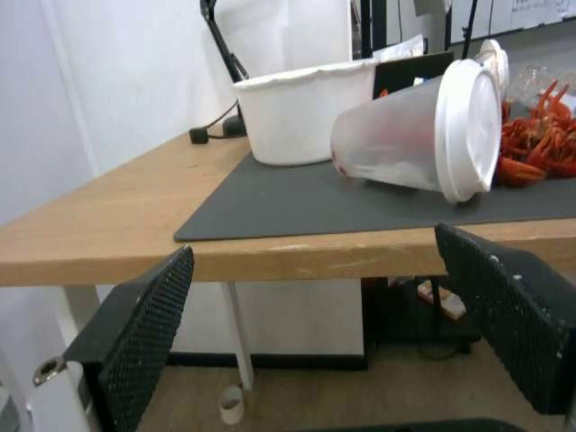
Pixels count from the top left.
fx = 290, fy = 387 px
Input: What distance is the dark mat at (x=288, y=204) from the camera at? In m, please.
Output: 0.31 metres
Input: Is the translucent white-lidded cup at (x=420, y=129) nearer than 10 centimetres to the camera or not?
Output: no
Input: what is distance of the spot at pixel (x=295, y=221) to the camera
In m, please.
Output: 0.28 metres
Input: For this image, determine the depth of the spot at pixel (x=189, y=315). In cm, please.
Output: 119 centimetres
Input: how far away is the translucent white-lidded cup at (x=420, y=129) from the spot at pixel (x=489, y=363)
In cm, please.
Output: 113 centimetres
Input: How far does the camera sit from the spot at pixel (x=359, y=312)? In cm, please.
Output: 104 centimetres
